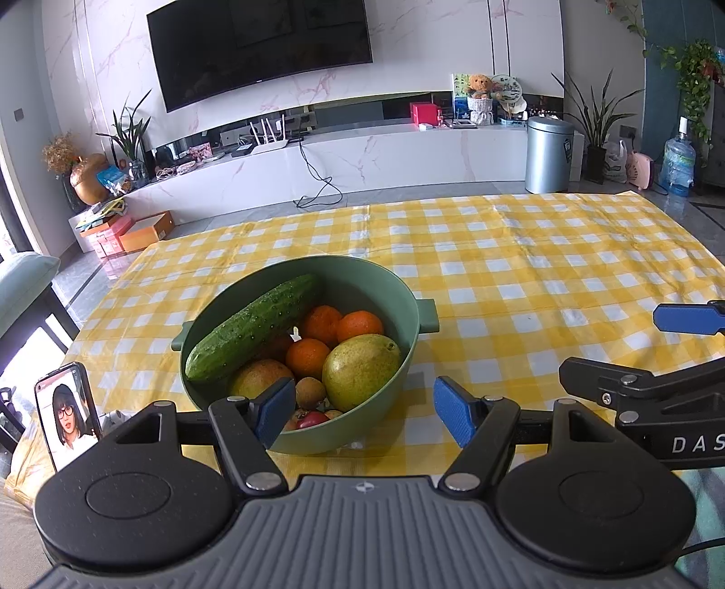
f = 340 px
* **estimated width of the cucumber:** 0.033 m
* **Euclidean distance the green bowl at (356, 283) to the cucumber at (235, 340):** 0.134 m
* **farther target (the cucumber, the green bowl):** the green bowl
